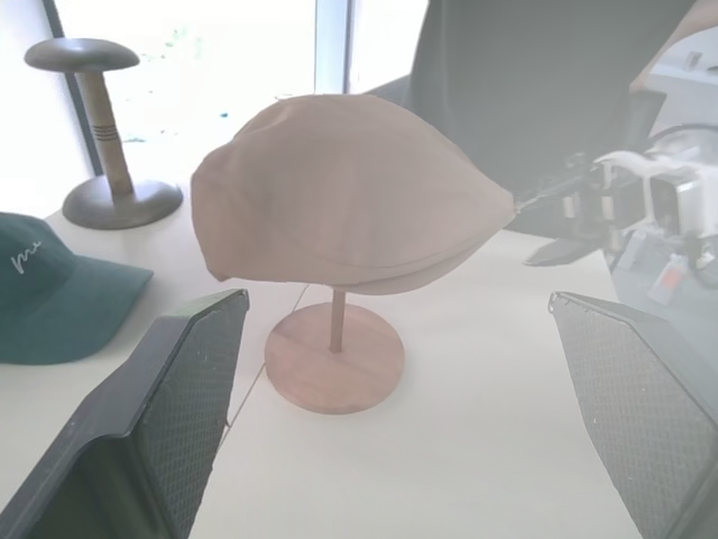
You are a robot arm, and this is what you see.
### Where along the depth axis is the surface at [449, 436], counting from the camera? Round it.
0.38 m.

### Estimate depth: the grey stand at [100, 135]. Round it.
About 0.59 m from the camera.

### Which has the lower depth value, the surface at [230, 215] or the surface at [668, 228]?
It's the surface at [230, 215].

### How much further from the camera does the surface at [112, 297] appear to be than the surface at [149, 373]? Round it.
That's about 0.38 m.

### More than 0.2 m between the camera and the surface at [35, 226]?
yes

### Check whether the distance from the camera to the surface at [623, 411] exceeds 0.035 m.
yes

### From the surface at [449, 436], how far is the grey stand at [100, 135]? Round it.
About 0.58 m.

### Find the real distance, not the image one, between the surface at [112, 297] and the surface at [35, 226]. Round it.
Just about 0.11 m.

